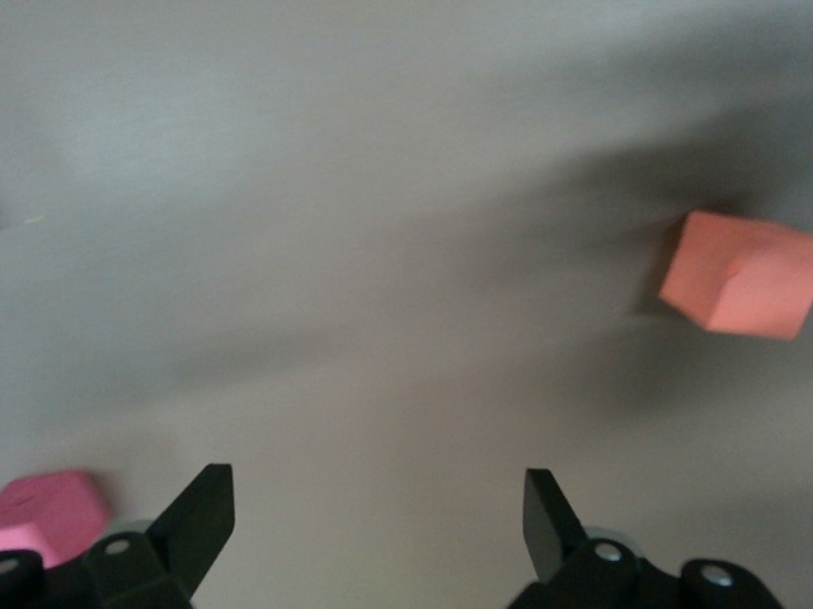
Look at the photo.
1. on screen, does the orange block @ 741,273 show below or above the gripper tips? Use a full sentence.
The orange block @ 741,273 appears above the gripper tips in the image.
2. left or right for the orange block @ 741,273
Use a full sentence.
In the photo, the orange block @ 741,273 is found to the right of the gripper.
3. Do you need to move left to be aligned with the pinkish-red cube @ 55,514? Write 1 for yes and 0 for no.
1
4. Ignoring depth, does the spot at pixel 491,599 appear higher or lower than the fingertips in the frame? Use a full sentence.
The spot at pixel 491,599 is lower in the frame.
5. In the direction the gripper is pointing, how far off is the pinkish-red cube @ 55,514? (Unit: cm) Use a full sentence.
Only counting the approach direction, the pinkish-red cube @ 55,514 is forward of the fingertip plane by 19.6cm.
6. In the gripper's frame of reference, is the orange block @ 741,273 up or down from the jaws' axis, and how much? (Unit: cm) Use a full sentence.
In gripper coordinates, the vertical correction needed to align with the orange block @ 741,273 is 7.3cm up.
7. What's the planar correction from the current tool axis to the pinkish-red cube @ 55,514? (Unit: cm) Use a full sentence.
The sideways and vertical offset from the gripper's axis to the pinkish-red cube @ 55,514 is 25.9cm left and 11.1cm down.
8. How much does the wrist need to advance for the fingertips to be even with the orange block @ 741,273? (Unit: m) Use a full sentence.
Counting only the direction the gripper points, the orange block @ 741,273 is ahead of the jaw tips by 0.131m.
